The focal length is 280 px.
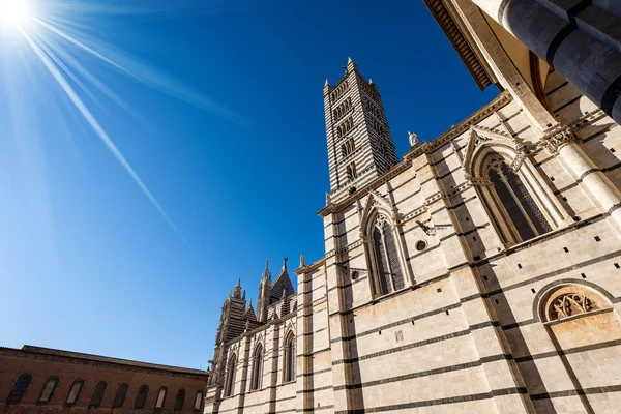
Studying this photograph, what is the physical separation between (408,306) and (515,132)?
25.2 ft

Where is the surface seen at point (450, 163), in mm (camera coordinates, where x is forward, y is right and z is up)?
(12195, 6028, 1891)

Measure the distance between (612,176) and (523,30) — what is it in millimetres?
7169

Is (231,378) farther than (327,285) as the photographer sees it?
Yes

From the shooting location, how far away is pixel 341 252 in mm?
15398

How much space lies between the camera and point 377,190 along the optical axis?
15.2m

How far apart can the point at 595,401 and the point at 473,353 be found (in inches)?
108

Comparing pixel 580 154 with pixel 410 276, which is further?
pixel 410 276

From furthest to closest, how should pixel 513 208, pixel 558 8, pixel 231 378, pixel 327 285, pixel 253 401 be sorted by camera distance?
pixel 231 378, pixel 253 401, pixel 327 285, pixel 513 208, pixel 558 8

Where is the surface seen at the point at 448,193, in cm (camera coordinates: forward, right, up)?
(1166, 568, 57)

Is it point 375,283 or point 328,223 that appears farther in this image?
point 328,223

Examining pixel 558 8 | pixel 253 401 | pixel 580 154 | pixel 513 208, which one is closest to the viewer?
pixel 558 8

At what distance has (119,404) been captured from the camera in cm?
2936

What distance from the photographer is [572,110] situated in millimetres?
9195

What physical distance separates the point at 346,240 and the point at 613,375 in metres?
10.5

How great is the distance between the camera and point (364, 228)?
48.6 feet

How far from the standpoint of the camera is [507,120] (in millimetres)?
10898

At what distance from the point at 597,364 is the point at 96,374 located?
39.3 meters

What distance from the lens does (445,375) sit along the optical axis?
9.26 metres

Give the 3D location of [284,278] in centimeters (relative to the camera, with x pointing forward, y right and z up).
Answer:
(3991, -371, -1012)

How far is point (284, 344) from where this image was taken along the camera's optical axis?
20500mm

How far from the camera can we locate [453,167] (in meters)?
12.0

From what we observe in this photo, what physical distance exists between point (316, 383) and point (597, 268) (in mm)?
12965
